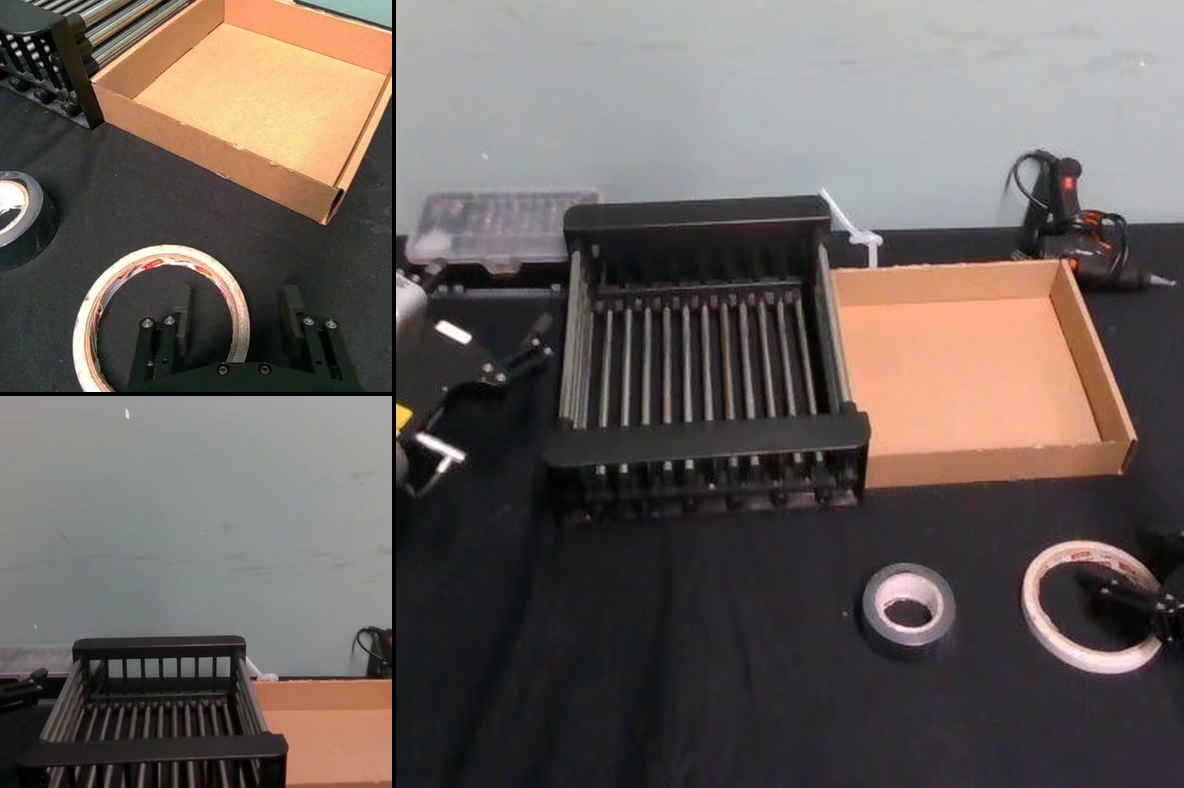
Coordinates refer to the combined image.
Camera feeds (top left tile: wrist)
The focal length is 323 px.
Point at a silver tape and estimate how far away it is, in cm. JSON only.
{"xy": [11, 237], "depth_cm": 18.1}
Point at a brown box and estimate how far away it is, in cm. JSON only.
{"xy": [265, 97], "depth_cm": 28.8}
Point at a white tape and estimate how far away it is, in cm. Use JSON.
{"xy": [98, 303], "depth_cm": 17.8}
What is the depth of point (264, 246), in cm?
20.6
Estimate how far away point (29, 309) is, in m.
0.182
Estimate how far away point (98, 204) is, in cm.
22.3
